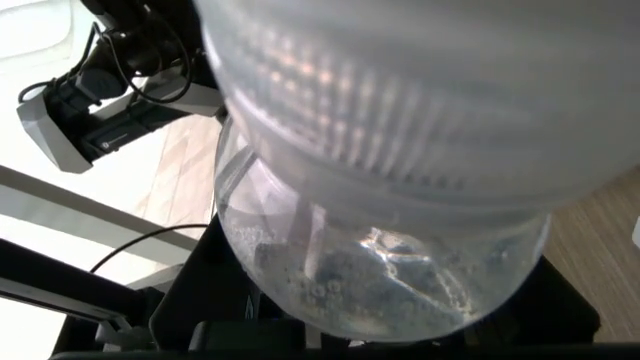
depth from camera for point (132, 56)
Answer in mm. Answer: 425
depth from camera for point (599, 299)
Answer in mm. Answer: 268
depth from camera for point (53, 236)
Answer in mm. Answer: 1269
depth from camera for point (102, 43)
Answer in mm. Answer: 425
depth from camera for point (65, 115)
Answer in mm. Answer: 480
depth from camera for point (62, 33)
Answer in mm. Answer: 1392
